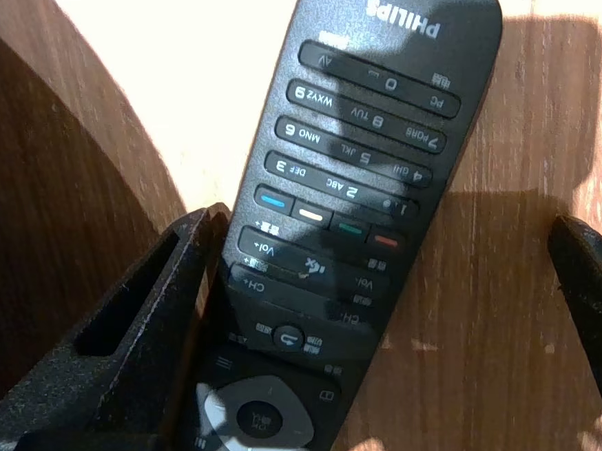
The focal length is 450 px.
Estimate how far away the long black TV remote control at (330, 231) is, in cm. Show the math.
Physical span ≈ 5.1 cm
Edge pixels: (236, 202), (415, 257)
Span in the image = √((415 - 236)² + (257 - 202)²) = 187 px
Distance from the camera = focal length × physical span / span in the image = 450 × 5.1 / 187 = 12.3 cm
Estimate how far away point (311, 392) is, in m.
0.134
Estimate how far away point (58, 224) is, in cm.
15.2
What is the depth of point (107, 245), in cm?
15.2
